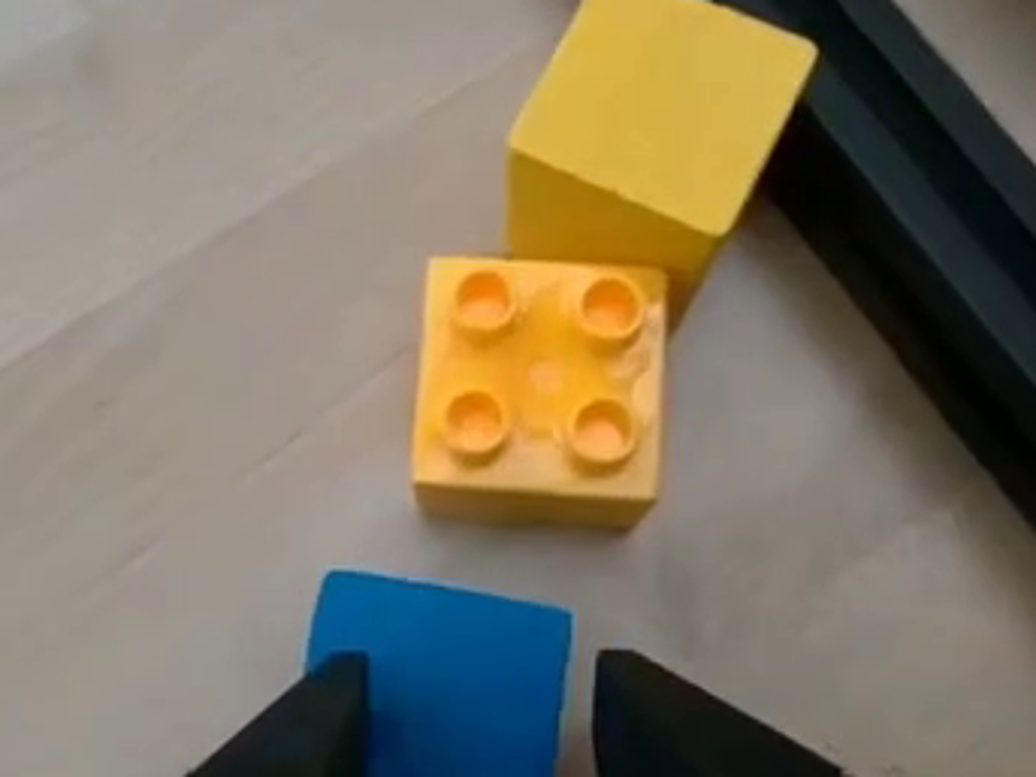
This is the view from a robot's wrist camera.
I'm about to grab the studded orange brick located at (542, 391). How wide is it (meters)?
0.032 meters

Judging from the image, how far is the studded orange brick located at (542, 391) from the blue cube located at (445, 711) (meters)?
0.045 meters

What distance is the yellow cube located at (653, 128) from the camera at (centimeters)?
12.4 centimeters

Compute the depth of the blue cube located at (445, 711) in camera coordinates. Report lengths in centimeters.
11.1 centimeters

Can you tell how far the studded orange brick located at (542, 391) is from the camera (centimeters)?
12.9 centimeters

